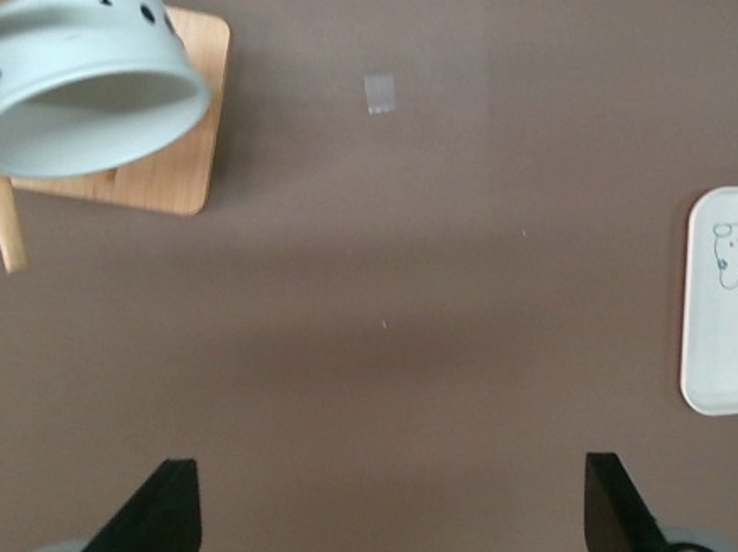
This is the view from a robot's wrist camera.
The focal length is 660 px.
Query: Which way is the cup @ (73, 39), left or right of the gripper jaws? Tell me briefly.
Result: Looks like left.
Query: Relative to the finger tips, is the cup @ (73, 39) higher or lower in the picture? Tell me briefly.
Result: In the picture, the cup @ (73, 39) appears higher than the finger tips.
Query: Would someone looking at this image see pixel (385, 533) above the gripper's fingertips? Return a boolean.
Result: False.
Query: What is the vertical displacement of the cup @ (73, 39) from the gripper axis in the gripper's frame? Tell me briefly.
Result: Moving 12.2cm up aligns it.
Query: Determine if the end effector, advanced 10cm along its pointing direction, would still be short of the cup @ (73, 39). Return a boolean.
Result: false
